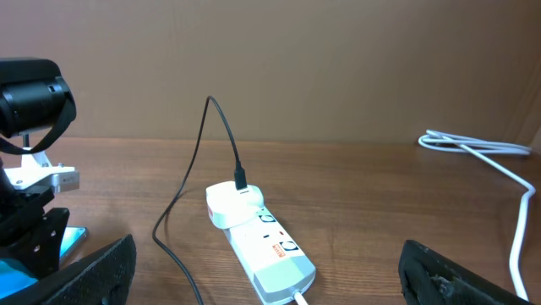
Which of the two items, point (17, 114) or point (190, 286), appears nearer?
point (17, 114)

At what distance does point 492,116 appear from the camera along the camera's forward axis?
592mm

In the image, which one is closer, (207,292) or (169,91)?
(207,292)

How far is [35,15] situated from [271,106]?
1.682 ft

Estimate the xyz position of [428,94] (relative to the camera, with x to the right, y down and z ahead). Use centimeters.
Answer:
(34.3, -12.2, 58.0)

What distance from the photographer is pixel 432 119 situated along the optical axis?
0.604 meters

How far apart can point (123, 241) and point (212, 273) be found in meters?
0.245

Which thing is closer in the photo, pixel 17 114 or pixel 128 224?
pixel 17 114

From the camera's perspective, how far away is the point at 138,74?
0.592 meters

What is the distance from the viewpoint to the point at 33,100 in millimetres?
229

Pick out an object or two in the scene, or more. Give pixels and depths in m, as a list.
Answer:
- white adapter [232,202]: 0.336 m

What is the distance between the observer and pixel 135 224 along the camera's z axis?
0.382 meters

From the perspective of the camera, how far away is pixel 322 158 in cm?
56.2

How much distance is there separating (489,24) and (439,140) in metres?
0.235

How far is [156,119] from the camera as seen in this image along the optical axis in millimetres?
638

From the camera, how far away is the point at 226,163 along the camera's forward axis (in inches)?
21.43

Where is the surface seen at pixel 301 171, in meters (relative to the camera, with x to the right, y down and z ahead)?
(0.063, 0.037, 0.512)

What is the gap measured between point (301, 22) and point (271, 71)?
110 mm
